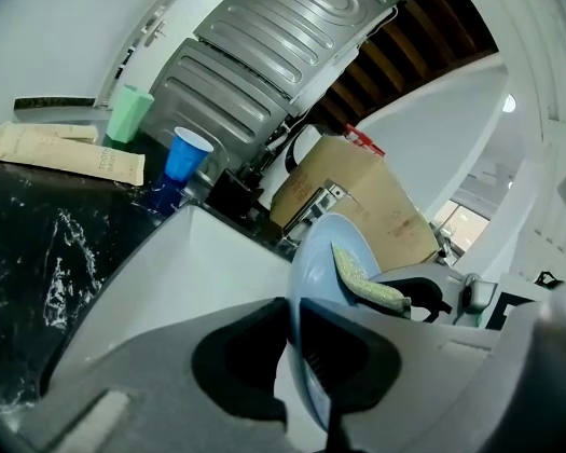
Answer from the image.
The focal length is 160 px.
Depth estimate for the surface at [262, 91], please.
a: 11 inches
b: 18 inches
c: 29 inches
d: 47 inches
b

Camera distance of the surface at [360, 205]?
a: 16 inches
b: 9 inches
c: 29 inches
d: 52 inches
a

Would you say the surface at [185, 143] is behind the surface at [159, 138], depth-wise, from the camera's view?
a: Yes
b: No
b

Quick one: how much further out is the surface at [306, 166] than the surface at [373, 146]?
a: 1 inch
b: 3 inches
c: 6 inches
d: 12 inches
c

How far do you reckon the surface at [185, 143] is from the surface at [373, 146]?
a: 24 inches
b: 7 inches
c: 10 inches
d: 16 inches
a

How far back from the lens is the surface at [302, 178]?
a: 37 inches
b: 55 inches
c: 83 inches
d: 25 inches
d

